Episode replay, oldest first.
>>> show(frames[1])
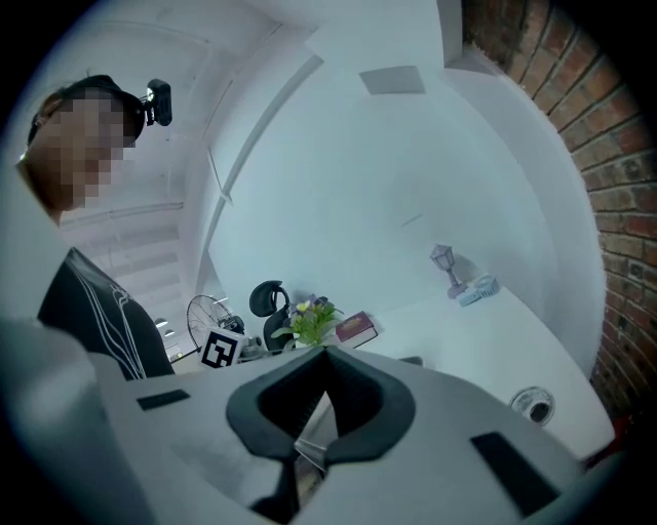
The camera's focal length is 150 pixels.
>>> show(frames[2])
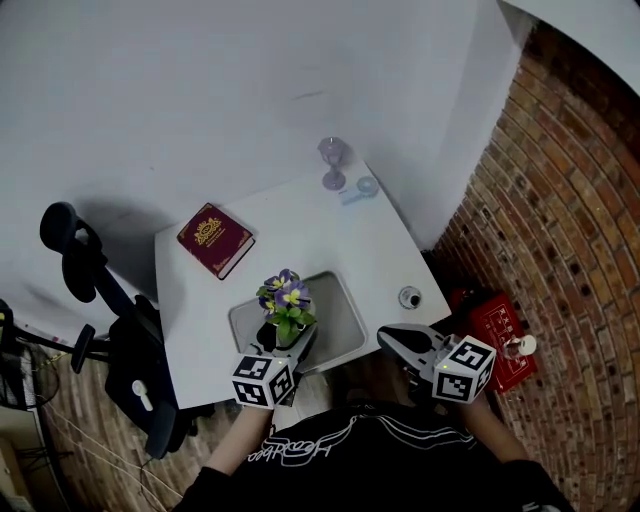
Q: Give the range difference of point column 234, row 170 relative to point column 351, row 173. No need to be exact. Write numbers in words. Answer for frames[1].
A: Thirty-nine centimetres.
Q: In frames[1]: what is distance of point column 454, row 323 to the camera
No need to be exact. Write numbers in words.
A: Thirty-three centimetres.
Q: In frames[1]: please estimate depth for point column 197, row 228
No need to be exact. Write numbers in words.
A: One hundred sixty-seven centimetres.
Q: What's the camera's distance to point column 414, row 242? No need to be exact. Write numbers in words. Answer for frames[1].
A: Fifty-four centimetres.
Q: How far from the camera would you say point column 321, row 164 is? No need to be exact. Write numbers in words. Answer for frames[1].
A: Sixty-six centimetres.
